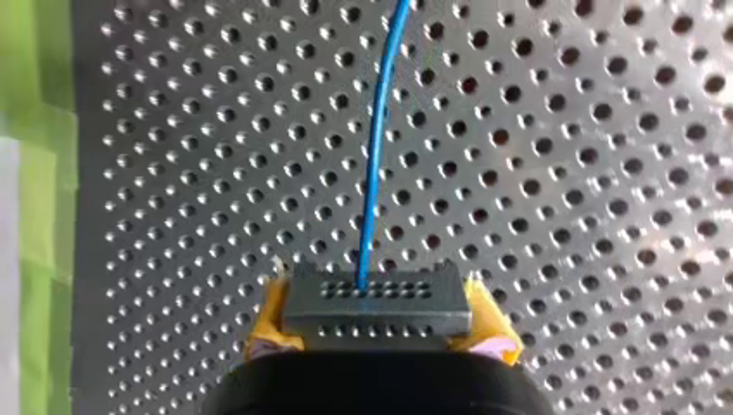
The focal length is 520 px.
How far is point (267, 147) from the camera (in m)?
0.278
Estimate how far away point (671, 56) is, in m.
0.221
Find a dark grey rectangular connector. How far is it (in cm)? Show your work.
Pixel: (410, 312)
Edge pixels: (286, 306), (467, 306)
Apparent size = 467 − 286 = 181 px
Real size ≈ 3.9 cm
Depth = focal length × real size / apparent size = 520 × 3.9 / 181 = 11.2 cm
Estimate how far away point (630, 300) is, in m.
0.260
